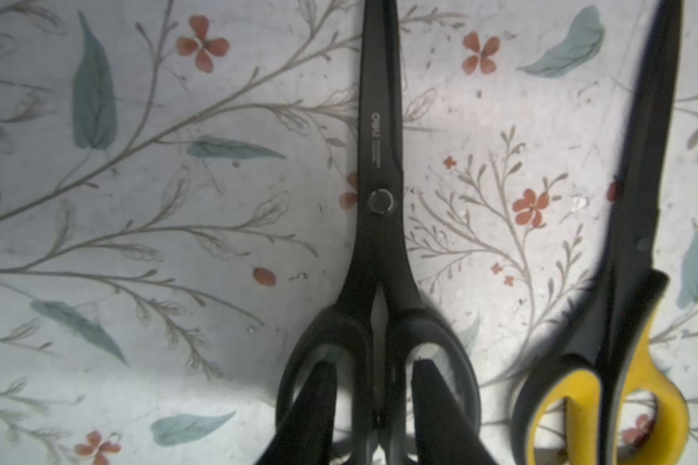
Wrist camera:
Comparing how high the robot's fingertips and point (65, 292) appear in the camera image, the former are lower.
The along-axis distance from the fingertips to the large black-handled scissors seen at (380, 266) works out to 0.5 inches.
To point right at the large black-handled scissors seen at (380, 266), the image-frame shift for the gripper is up.
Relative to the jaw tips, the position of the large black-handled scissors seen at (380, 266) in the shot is higher.
